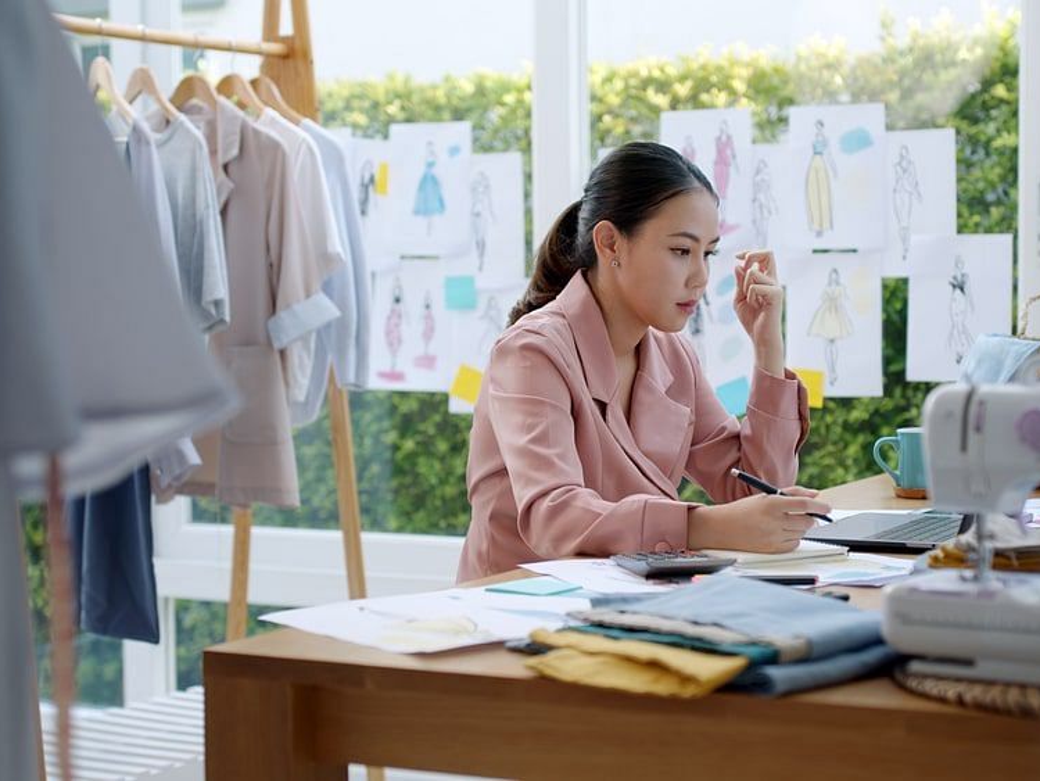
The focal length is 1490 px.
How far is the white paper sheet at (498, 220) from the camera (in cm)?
373.6
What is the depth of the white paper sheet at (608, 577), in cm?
164.3
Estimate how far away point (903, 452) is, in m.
2.50
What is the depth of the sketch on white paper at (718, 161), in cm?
356.2
